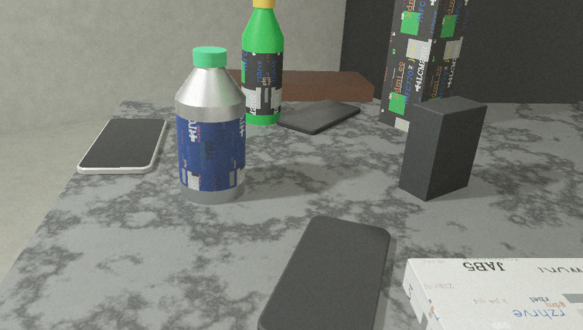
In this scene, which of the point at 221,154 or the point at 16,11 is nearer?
the point at 221,154

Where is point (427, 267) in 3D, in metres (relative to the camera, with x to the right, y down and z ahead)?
(0.097, 0.073, 0.312)

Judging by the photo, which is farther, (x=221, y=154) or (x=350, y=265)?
(x=221, y=154)

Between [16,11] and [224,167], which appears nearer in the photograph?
[224,167]

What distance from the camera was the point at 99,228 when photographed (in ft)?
1.240

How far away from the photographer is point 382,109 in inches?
26.09

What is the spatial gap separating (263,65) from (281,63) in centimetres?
3.2

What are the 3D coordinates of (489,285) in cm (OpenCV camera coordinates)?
(13.4, 8.2, 29.8)

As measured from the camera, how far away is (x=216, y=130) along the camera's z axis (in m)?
0.391

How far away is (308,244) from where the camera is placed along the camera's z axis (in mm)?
359

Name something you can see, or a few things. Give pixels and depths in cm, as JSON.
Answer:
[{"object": "phone", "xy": [124, 147], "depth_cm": 51.3}, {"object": "box", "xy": [441, 146], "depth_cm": 42.8}]

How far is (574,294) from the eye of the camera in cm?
29.4

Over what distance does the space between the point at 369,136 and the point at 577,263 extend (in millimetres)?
326

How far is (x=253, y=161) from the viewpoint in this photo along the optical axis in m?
0.519

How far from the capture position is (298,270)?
32.9 cm

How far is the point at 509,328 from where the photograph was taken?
0.864 feet

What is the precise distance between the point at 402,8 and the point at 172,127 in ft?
1.162

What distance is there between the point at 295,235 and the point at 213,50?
180mm
